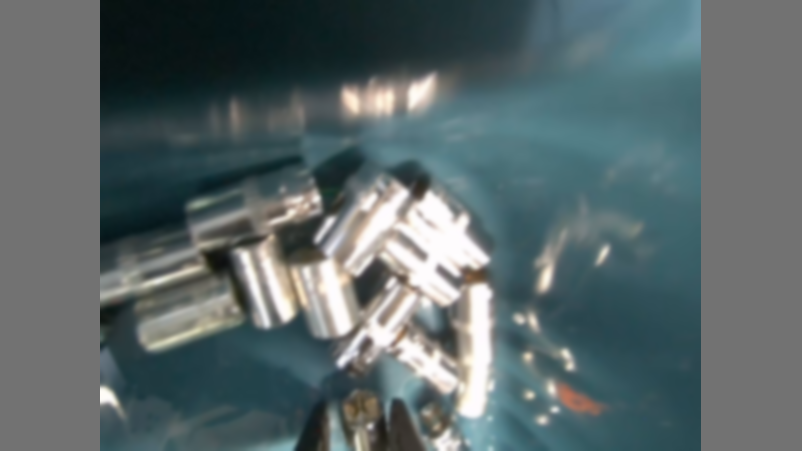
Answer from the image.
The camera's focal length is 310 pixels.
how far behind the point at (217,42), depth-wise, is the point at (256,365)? 2.4 centimetres
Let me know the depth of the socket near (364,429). 9.0 centimetres
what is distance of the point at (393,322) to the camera 8.5 centimetres
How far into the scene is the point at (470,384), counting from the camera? 10.4 centimetres
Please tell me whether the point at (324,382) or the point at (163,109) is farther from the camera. the point at (324,382)
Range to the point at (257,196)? 6.6 centimetres
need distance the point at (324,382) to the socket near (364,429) 1.6 centimetres
